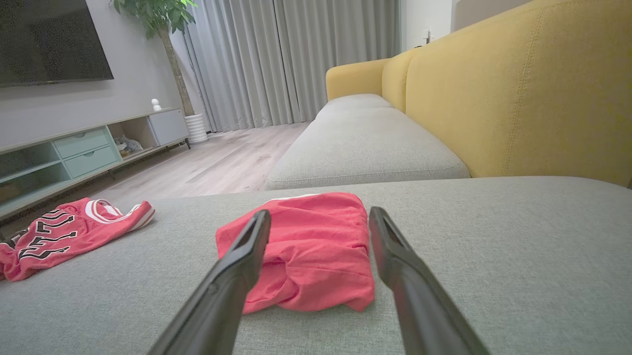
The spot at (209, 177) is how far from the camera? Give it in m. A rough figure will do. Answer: about 1.90 m
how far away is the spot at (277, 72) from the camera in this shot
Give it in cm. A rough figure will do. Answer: about 354 cm
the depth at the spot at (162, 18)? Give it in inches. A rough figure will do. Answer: about 108 in
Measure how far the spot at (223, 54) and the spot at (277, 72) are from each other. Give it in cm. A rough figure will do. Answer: about 84 cm
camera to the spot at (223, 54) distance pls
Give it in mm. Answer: about 3526 mm
